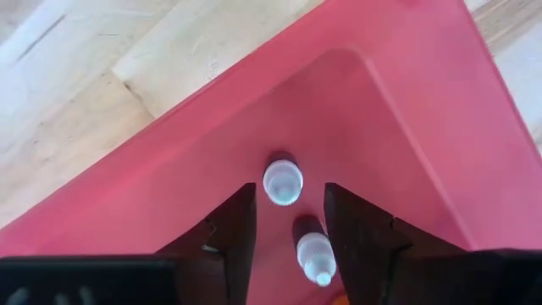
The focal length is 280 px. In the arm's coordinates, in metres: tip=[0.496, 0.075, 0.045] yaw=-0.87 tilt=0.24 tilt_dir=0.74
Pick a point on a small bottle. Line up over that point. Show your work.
Small bottle: at (311, 241)
Spot straight below the gripper: (294, 190)
Error right in the picture ≈ 0.009 m
Error up in the picture ≈ -0.026 m
Picture right, in the arm's axes = (cos(yaw), sin(yaw)) = (cos(-0.87), sin(-0.87)) = (0.645, -0.764)
Picture up, in the arm's axes = (-sin(yaw), cos(yaw)) = (0.764, 0.645)
Move = error right × picture right + error up × picture up = 0.009 × (0.645, -0.764) + (-0.026) × (0.764, 0.645) = (-0.014, -0.024) m
New position = tip + move = (0.496, 0.075) + (-0.014, -0.024) = (0.482, 0.051) m
Length of the move = √((-0.014)² + (-0.024)²) = 0.028 m
Lined up already (within 0.02 m)? 0.028 ≥ 0.02, so no
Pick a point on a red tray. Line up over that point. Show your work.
Red tray: at (369, 92)
Spot straight below the gripper: (294, 190)
Error right in the picture ≈ 0.044 m
Error up in the picture ≈ 0.046 m
Picture right, in the arm's axes = (cos(yaw), sin(yaw)) = (cos(-0.87), sin(-0.87)) = (0.645, -0.764)
Picture up, in the arm's axes = (-sin(yaw), cos(yaw)) = (0.764, 0.645)
Move = error right × picture right + error up × picture up = 0.044 × (0.645, -0.764) + 0.046 × (0.764, 0.645) = (0.064, -0.004) m
New position = tip + move = (0.496, 0.075) + (0.064, -0.004) = (0.560, 0.071) m
Length of the move = √(0.064² + (-0.004)²) = 0.064 m
Lined up already (within 0.02 m)? 0.064 ≥ 0.02, so no
